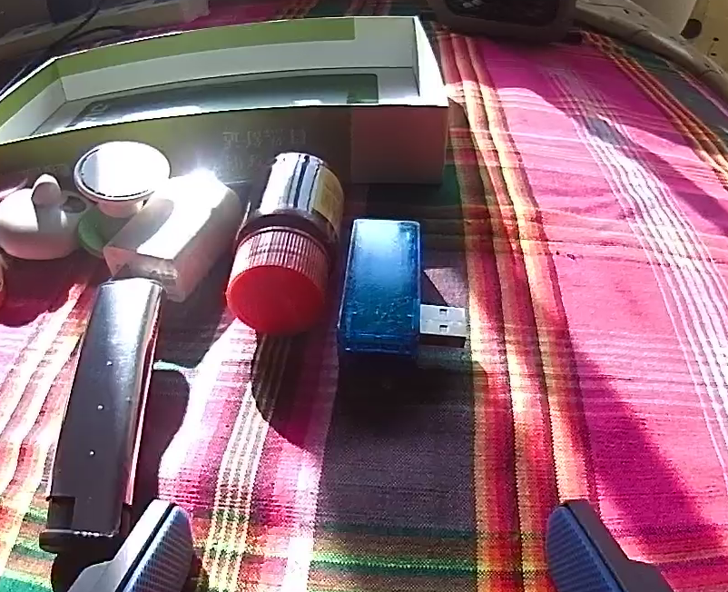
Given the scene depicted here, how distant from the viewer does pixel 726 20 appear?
459 millimetres

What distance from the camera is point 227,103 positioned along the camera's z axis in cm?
29.4

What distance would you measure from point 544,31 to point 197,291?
0.36 m

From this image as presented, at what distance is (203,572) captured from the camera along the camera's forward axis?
107mm

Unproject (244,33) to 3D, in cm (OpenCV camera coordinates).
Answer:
(-7.1, -16.2, 31.0)

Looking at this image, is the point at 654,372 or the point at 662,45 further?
the point at 662,45

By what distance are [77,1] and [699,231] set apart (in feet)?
1.99

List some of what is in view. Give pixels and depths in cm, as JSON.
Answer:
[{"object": "long black bar", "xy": [104, 389], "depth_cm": 12.7}]

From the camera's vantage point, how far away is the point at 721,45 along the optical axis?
0.48 meters

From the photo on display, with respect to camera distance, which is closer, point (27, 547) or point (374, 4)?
point (27, 547)

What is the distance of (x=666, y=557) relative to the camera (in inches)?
4.13

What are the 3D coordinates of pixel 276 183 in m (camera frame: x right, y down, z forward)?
(-0.027, -0.035, 0.168)

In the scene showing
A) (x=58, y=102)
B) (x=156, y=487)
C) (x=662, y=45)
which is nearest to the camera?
(x=156, y=487)

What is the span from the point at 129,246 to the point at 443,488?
118 mm

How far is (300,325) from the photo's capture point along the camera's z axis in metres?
0.15

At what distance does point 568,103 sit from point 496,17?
0.478 ft

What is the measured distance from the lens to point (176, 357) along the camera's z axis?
0.509ft

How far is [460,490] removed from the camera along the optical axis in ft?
0.40
